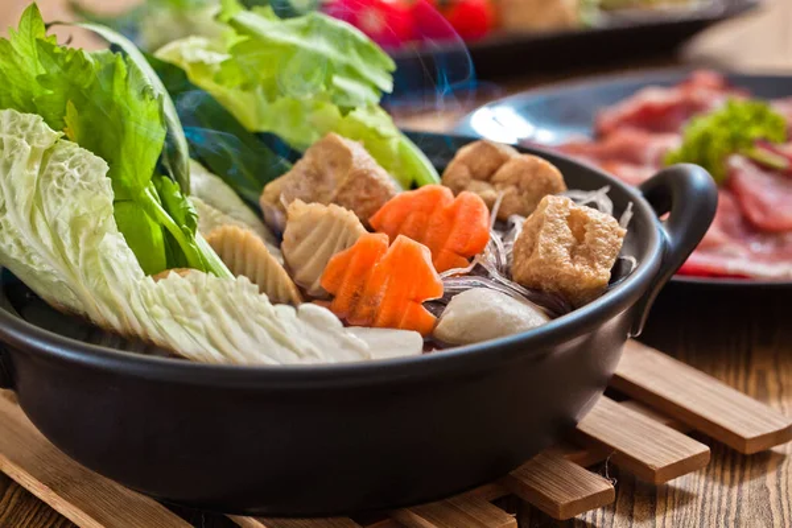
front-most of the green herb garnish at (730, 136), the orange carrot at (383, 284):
The orange carrot
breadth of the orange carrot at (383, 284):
4.2 cm
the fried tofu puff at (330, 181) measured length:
5.0 cm
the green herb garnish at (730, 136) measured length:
6.7 cm
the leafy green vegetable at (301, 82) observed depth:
69.9 cm
